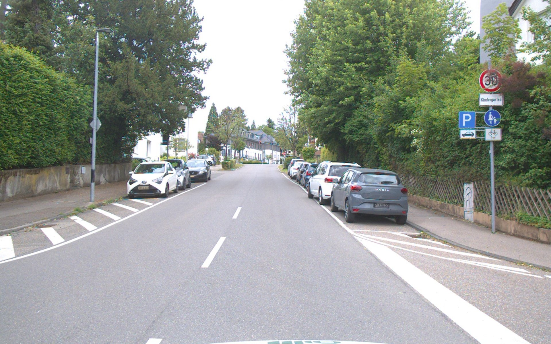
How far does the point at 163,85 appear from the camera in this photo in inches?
912

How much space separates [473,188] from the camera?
13735 mm

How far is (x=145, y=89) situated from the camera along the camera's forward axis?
23679mm

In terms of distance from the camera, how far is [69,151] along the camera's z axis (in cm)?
1963

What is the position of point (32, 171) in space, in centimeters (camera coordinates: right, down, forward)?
(-919, 8, 1723)

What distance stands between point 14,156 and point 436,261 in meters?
13.8

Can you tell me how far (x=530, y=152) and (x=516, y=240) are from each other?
94.5 inches

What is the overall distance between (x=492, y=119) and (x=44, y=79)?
14.9 meters

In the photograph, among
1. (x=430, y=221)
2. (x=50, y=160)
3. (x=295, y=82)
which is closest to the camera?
(x=430, y=221)

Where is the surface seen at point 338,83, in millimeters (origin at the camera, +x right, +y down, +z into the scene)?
(3502, -4937, 27878)

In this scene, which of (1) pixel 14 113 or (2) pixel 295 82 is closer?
(1) pixel 14 113

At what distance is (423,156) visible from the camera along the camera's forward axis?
17736 mm

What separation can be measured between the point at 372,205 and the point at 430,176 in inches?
201

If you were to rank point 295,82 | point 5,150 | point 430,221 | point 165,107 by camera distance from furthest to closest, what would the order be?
point 295,82, point 165,107, point 5,150, point 430,221

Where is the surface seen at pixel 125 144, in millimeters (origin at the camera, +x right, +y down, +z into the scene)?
(-9398, -1461, 28160)

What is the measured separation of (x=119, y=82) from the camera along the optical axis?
2233cm

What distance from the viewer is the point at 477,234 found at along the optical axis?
1120 centimetres

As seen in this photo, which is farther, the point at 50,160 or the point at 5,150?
the point at 50,160

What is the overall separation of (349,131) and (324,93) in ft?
13.6

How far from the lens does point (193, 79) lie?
96.3ft

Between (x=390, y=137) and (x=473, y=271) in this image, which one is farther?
(x=390, y=137)

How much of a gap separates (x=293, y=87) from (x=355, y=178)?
22.4 meters

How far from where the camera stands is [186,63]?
90.9 feet
